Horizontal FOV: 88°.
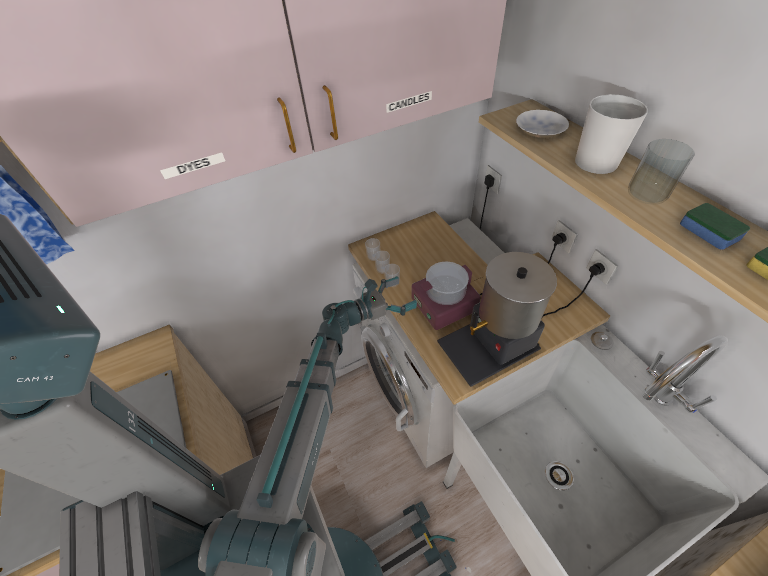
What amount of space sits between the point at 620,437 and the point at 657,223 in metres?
0.767

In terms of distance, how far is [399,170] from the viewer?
4.721 ft

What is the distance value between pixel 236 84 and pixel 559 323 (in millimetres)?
1107

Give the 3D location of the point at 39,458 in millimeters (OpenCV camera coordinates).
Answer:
(-407, 201, 473)

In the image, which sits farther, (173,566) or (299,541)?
(173,566)

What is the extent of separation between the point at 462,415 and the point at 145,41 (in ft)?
3.935

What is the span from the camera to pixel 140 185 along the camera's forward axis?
2.530 feet

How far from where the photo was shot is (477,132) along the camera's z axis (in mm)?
1492

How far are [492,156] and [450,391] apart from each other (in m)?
0.902

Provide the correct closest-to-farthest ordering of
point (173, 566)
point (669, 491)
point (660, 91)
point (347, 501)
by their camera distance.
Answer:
point (173, 566) → point (660, 91) → point (669, 491) → point (347, 501)

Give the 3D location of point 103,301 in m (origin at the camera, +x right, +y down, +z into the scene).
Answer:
(-0.868, 0.042, 1.237)

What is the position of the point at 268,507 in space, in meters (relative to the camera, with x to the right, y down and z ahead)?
(-0.201, 0.381, 0.695)

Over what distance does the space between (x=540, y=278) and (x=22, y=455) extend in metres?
1.007

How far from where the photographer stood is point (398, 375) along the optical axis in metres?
1.492

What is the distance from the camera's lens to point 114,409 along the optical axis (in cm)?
53.1

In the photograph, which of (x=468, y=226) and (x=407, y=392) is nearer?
(x=407, y=392)

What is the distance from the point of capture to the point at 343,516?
176.3cm

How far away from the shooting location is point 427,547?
1.651 m

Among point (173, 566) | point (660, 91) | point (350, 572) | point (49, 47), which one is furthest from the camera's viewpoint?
point (350, 572)

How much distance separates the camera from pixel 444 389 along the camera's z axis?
1172 millimetres

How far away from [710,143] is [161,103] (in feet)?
3.577

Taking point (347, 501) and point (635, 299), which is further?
point (347, 501)

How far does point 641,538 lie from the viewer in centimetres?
119.7
